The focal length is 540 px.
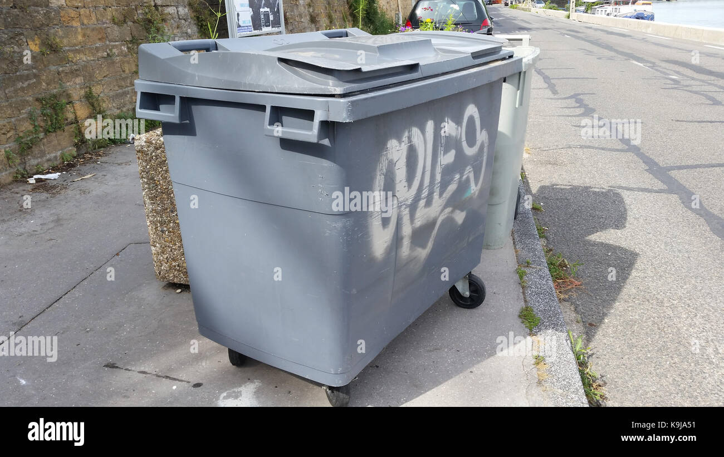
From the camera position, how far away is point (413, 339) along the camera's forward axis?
294 centimetres

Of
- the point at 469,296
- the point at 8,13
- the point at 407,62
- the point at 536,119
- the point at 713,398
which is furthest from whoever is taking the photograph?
the point at 536,119

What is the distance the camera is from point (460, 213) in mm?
2863

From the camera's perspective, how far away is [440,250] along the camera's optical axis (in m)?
2.75

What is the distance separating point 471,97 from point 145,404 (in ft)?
6.99

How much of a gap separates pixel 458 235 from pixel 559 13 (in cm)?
4685

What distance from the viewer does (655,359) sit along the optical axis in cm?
293

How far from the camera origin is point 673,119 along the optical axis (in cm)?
816

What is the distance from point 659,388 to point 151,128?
253 inches

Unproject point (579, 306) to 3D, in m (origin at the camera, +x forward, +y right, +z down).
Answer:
(3.48, 1.41, 0.51)

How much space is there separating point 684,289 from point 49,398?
151 inches

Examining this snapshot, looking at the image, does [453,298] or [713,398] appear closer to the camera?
[713,398]

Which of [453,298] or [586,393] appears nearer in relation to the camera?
[586,393]

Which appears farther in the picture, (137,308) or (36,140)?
(36,140)

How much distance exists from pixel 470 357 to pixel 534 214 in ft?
8.26

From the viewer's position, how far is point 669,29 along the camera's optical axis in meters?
21.9

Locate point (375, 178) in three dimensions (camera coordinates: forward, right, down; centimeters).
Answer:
(212, 5, -20)

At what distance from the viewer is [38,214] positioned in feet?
15.3

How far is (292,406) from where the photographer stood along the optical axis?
243 centimetres

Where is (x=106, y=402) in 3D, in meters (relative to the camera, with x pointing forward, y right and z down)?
(2.46, -1.17, 0.80)

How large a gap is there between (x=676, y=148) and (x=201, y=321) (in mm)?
6490

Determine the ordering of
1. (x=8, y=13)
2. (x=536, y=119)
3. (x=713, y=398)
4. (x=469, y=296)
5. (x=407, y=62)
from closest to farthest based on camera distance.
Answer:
(x=407, y=62) → (x=713, y=398) → (x=469, y=296) → (x=8, y=13) → (x=536, y=119)

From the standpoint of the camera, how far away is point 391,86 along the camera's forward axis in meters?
2.12
